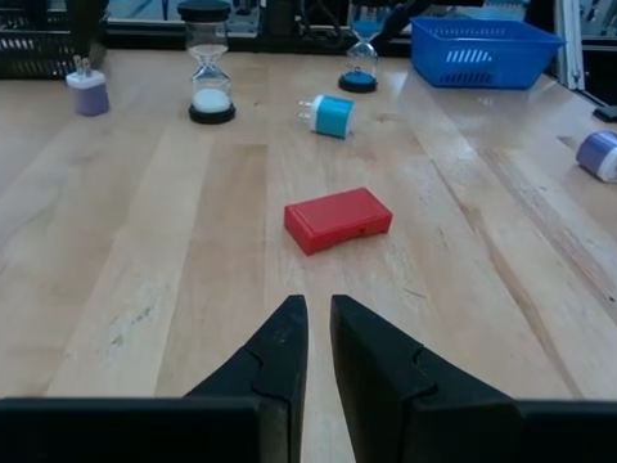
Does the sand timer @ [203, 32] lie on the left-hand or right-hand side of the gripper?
left
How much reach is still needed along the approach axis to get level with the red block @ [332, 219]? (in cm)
Roughly 14.9 cm.
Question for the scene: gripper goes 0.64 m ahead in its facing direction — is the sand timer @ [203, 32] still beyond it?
no
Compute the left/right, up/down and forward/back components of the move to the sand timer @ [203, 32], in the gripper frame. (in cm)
It's 7.4 cm left, 9.7 cm up and 29.2 cm forward in the gripper's frame.
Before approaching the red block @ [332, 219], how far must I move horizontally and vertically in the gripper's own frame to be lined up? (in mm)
The sideways and vertical offset from the gripper's axis to the red block @ [332, 219] is 23 mm right and 23 mm down.
